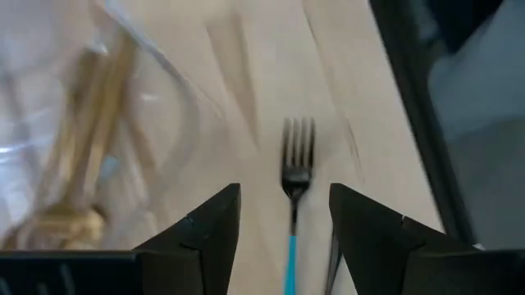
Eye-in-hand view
Tell me the gap between the fingertips and the teal-handled fork at column 296, row 177. Reply in plain English.
The teal-handled fork at column 296, row 177 lies roughly 117 mm from the fingertips.
